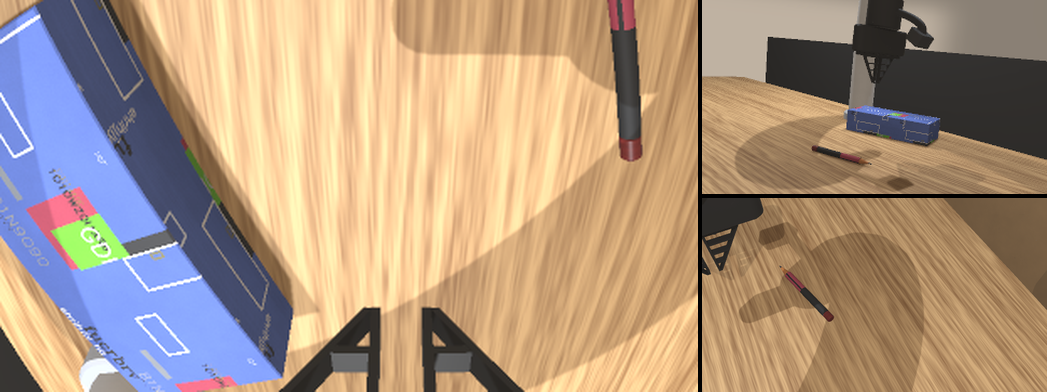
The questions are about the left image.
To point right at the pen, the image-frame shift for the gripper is up.
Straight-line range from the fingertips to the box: 144 mm.
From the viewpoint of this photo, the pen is 208 mm away.
